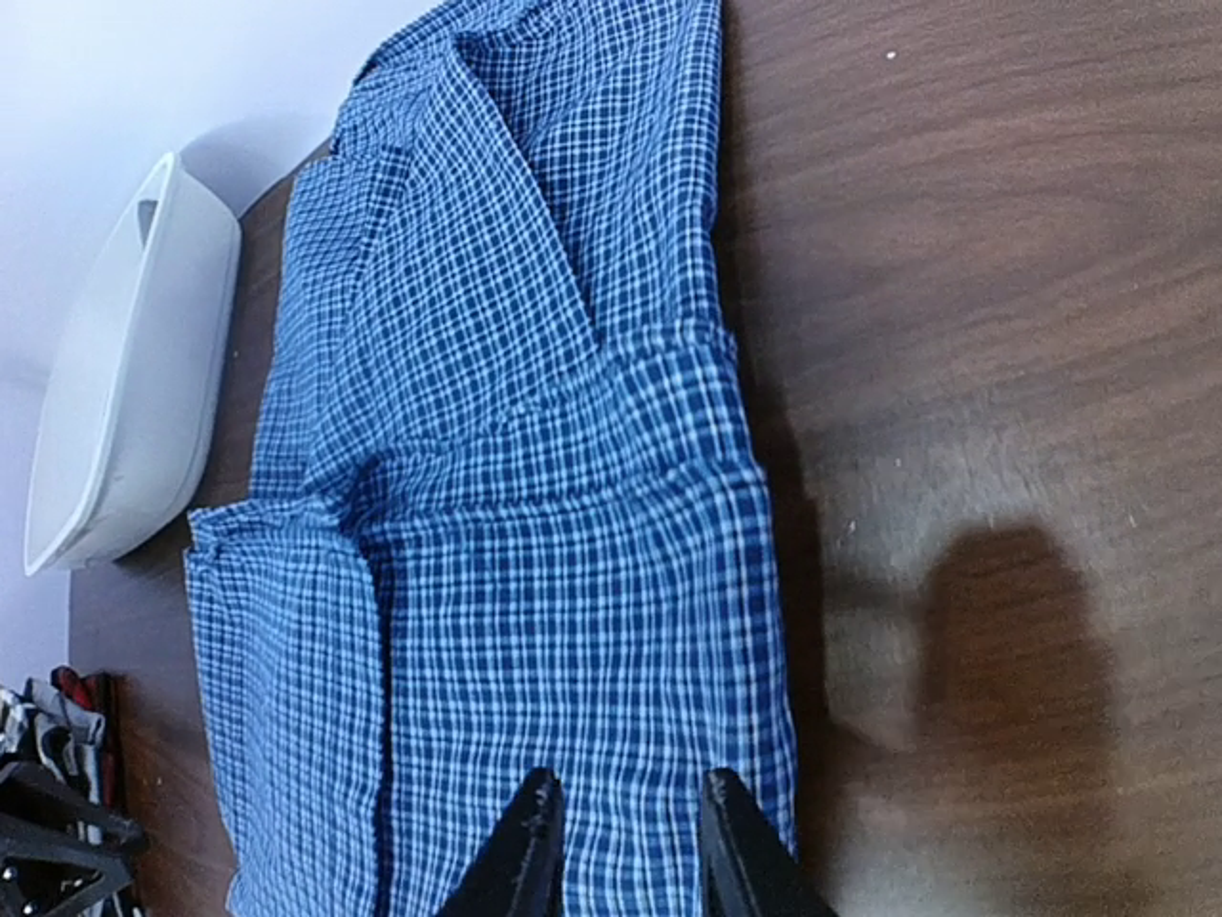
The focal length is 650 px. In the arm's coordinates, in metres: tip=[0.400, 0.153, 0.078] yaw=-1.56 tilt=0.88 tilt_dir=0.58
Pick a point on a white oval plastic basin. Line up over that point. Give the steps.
White oval plastic basin: pixel (128, 409)
Where the gripper would land: (738, 758)
Error right in the picture ~ -0.306 m
Error up in the picture ~ 0.134 m
Picture right, in the arm's axes = (cos(yaw), sin(yaw)) = (cos(-1.56), sin(-1.56)) = (0.011, -1.000)
Picture up, in the arm's axes = (-sin(yaw), cos(yaw)) = (1.000, 0.011)
Move = error right * picture right + error up * picture up = -0.306 * (0.011, -1.000) + 0.134 * (1.000, 0.011) = (0.131, 0.307) m
Target = tip + move = (0.400, 0.153) + (0.131, 0.307) = (0.531, 0.460) m
Length of the move = sqrt(0.131**2 + 0.307**2) = 0.334 m
Lined up before moving (within 0.02 m)? 0.334 >= 0.02, so no
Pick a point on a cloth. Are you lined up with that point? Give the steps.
Cloth: pixel (489, 568)
Where the gripper would land: (738, 758)
Error right in the picture ~ -0.069 m
Error up in the picture ~ 0.047 m
Picture right, in the arm's axes = (cos(yaw), sin(yaw)) = (cos(-1.56), sin(-1.56)) = (0.011, -1.000)
Picture up, in the arm's axes = (-sin(yaw), cos(yaw)) = (1.000, 0.011)
Move = error right * picture right + error up * picture up = -0.069 * (0.011, -1.000) + 0.047 * (1.000, 0.011) = (0.046, 0.070) m
Target = tip + move = (0.400, 0.153) + (0.046, 0.070) = (0.446, 0.223) m
Length of the move = sqrt(0.046**2 + 0.070**2) = 0.084 m
Lined up (within 0.02 m)? 0.084 >= 0.02, so no
